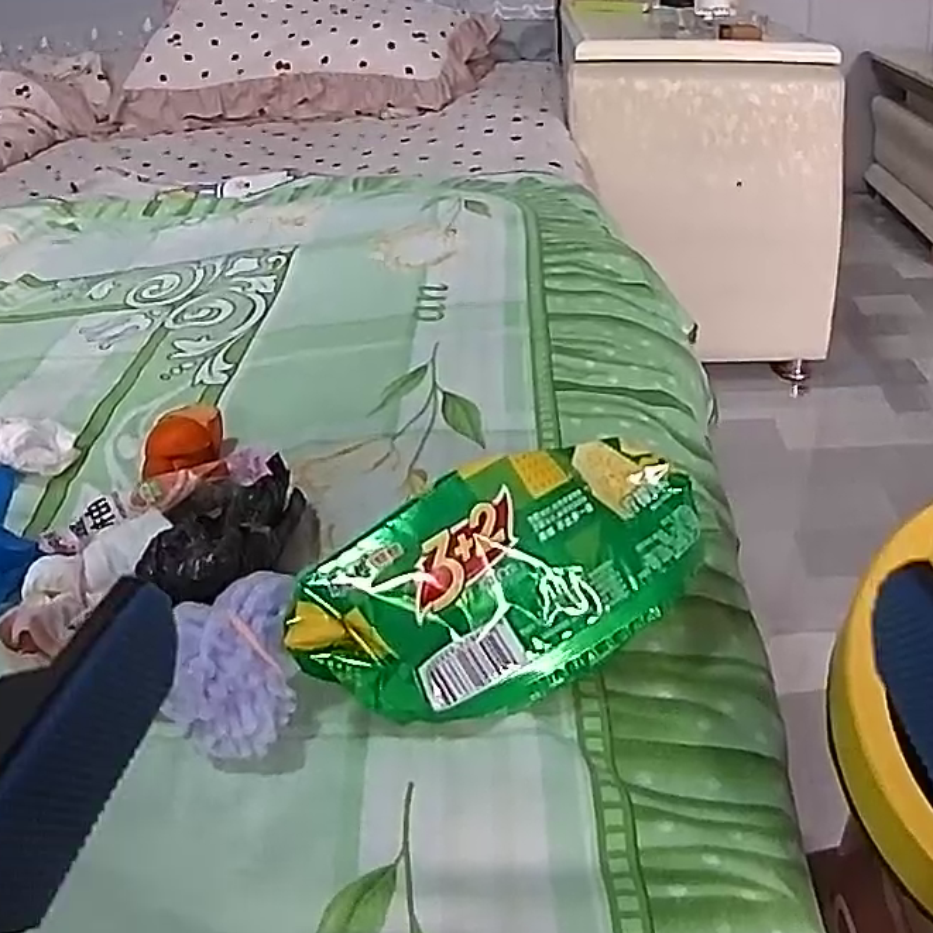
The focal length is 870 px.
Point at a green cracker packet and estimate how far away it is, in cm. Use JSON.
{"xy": [517, 570], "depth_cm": 30.3}
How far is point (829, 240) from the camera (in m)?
1.418
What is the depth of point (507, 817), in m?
0.261
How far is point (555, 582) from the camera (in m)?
0.307
